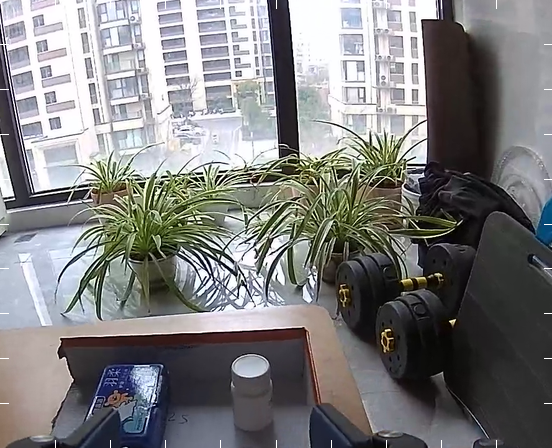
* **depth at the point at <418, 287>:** 1.11 metres.
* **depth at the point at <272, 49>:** 1.77 metres.
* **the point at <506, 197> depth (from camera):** 1.24 metres.
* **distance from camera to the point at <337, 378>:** 0.36 metres.
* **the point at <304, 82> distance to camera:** 1.84 metres.
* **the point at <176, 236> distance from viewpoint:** 1.24 metres.
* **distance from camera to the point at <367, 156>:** 1.66 metres.
